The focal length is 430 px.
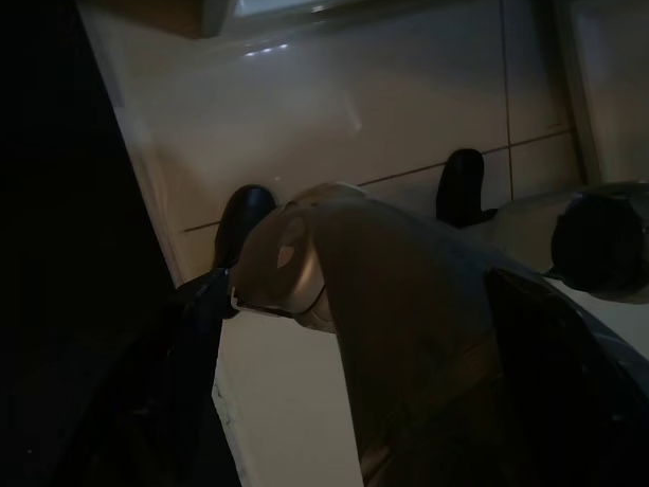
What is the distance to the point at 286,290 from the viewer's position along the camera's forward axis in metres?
0.25

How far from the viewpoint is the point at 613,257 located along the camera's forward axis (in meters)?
0.30

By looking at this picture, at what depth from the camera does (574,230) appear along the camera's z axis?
33.3 cm

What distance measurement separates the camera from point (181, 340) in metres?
0.08

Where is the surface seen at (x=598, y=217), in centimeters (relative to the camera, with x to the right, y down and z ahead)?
(20.4, -1.9, 31.4)

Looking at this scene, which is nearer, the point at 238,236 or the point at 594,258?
the point at 594,258

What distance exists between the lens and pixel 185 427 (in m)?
0.08

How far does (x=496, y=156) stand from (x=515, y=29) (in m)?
0.20

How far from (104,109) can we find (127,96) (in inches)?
1.27

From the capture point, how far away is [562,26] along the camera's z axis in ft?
2.08

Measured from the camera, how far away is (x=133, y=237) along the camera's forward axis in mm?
558

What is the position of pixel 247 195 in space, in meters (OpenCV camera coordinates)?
(-0.105, -0.065, 0.586)

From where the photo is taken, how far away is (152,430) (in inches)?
2.74

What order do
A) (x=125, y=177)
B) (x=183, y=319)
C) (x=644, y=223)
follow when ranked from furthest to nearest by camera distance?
(x=125, y=177) > (x=644, y=223) > (x=183, y=319)

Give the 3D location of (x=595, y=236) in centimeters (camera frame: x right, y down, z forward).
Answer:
(20.2, -0.5, 31.6)

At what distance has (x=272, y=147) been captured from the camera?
2.002 ft

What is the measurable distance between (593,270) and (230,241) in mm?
417

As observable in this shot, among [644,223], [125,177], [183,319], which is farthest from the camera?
[125,177]

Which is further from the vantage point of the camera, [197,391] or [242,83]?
[242,83]

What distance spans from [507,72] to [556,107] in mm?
118

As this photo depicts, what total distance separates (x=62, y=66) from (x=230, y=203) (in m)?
0.25

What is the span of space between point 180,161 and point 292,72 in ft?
0.65

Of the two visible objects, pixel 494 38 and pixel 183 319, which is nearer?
pixel 183 319
